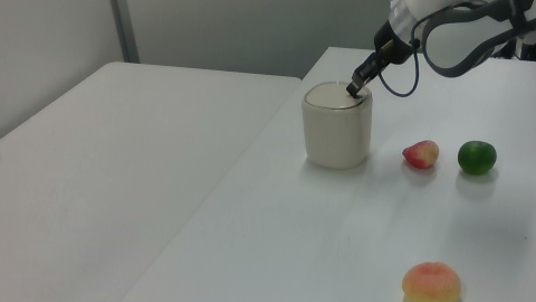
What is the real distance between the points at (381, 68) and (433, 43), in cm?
21.8
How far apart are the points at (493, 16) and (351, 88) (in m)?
0.38
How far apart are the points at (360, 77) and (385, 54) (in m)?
0.07
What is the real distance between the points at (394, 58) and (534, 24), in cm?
29.7
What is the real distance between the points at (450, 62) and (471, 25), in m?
0.06
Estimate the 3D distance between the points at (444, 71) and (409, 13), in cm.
14.6
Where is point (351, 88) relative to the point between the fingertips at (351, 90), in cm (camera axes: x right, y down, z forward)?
-0.1, 0.1, -1.6
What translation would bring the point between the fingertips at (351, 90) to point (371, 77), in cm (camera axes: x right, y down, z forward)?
3.2, -1.0, -6.1
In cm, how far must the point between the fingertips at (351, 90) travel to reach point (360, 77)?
9.4
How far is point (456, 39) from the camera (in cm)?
102.5
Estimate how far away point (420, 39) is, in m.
1.17
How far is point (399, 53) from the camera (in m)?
1.21
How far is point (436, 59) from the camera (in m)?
1.06
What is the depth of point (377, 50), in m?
1.22
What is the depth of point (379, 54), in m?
1.22
